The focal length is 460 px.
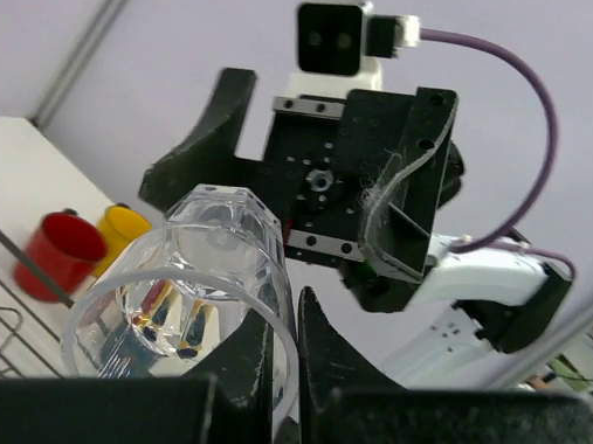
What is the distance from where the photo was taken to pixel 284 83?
0.836 meters

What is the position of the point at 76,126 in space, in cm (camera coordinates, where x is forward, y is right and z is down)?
(93.5, -45.1, -19.5)

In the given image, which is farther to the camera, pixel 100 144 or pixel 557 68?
pixel 100 144

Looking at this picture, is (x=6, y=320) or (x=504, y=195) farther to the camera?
(x=504, y=195)

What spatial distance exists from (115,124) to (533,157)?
77.8 centimetres

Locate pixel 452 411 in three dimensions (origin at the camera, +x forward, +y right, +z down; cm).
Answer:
(3.3, 1.1, 1.4)

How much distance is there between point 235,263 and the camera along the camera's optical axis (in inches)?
5.04

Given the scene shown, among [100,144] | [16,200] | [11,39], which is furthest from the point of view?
[100,144]

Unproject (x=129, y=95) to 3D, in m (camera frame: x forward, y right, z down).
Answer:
(0.900, -0.328, -0.248)

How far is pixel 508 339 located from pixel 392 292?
0.245m

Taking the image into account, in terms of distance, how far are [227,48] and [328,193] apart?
673 mm

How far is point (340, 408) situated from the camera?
0.034m

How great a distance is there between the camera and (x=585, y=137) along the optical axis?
75.3 centimetres

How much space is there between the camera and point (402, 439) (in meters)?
0.031

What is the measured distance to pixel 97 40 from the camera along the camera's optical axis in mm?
884

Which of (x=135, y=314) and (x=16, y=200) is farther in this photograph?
(x=16, y=200)

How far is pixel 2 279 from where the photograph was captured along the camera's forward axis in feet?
1.801

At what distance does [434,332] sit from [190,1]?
709 millimetres

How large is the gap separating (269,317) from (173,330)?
1.91 inches

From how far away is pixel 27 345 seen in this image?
489 mm

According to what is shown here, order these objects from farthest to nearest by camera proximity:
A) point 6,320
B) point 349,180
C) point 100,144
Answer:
point 100,144 → point 6,320 → point 349,180

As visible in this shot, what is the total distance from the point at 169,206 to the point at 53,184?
674mm

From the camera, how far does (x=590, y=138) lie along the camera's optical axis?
751 mm
